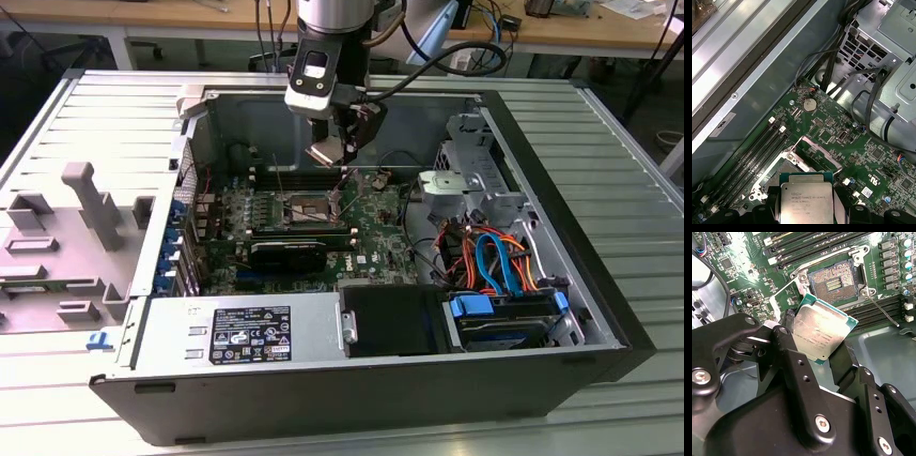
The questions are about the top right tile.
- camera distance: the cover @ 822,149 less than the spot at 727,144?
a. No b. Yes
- a
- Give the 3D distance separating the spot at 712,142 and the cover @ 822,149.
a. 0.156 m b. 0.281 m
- a
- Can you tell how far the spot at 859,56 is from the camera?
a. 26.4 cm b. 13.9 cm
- a
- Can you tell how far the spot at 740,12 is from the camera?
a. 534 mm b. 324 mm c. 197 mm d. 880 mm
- b
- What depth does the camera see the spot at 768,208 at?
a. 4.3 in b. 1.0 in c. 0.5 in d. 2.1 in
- a
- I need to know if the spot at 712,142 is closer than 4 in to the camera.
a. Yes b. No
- b
